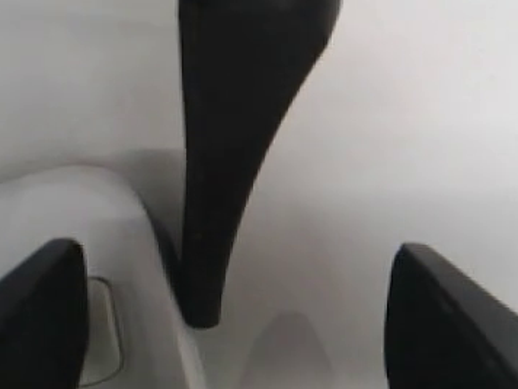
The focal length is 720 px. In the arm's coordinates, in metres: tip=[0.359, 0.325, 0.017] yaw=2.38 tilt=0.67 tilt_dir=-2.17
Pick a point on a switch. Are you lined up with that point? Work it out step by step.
Switch: at (104, 328)
Where the gripper would land if lowered straight down: (250, 334)
Gap right in the picture ≈ -0.024 m
Gap up in the picture ≈ 0.001 m
Picture right, in the arm's axes = (cos(yaw), sin(yaw)) = (cos(2.38), sin(2.38)) = (-0.724, 0.690)
Picture up, in the arm's axes = (-sin(yaw), cos(yaw)) = (-0.690, -0.724)
Move = gap right × picture right + gap up × picture up = -0.024 × (-0.724, 0.690) + 0.001 × (-0.690, -0.724) = (0.017, -0.017) m
Goal = tip + move = (0.359, 0.325) + (0.017, -0.017) = (0.376, 0.308) m
Distance to move = √(0.017² + (-0.017)²) = 0.024 m
Lined up (within 0.02 m)? 0.024 ≥ 0.02, so no
